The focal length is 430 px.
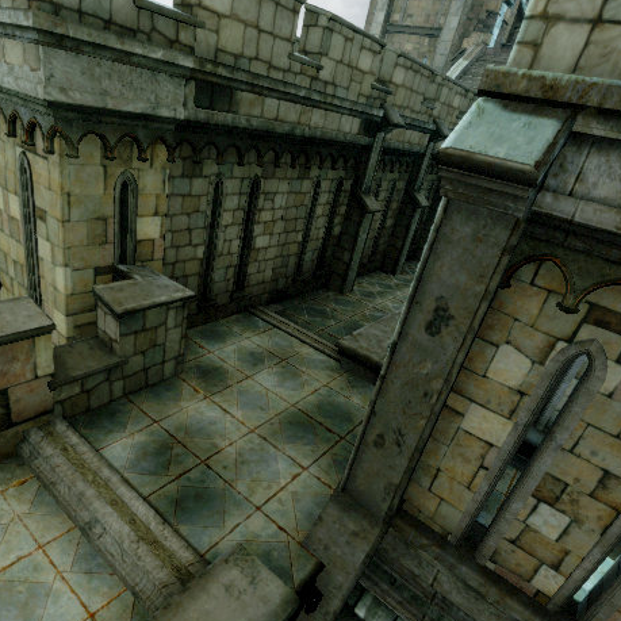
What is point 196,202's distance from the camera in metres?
7.60

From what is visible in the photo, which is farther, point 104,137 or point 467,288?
point 104,137

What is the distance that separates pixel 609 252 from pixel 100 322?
5881 millimetres

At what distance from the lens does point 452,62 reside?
2302cm

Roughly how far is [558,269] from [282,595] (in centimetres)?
369

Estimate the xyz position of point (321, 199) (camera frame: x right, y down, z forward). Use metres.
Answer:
(0.22, -2.67, 10.80)

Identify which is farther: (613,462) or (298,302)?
(298,302)

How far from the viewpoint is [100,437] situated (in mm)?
5501

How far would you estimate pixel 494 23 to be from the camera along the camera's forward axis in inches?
909

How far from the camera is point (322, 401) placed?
7459 mm

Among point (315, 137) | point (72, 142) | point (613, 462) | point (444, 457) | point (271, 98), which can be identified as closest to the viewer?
point (613, 462)

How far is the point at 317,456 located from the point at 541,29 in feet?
17.1

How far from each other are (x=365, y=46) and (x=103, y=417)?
8.79m

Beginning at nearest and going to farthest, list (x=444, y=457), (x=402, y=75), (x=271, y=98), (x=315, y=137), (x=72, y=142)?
(x=444, y=457)
(x=72, y=142)
(x=271, y=98)
(x=315, y=137)
(x=402, y=75)

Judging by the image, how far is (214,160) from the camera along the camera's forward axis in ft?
24.8

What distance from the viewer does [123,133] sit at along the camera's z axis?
6000 mm

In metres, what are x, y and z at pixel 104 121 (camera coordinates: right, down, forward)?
(-2.74, -2.49, 5.70)

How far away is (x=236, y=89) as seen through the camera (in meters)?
6.98

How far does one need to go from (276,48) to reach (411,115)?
6.00 m

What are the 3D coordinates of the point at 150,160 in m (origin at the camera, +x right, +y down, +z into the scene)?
(-2.45, -2.27, 6.58)

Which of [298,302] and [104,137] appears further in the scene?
[298,302]

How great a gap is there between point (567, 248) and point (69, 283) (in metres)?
6.17

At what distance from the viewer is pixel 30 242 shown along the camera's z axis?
651 cm
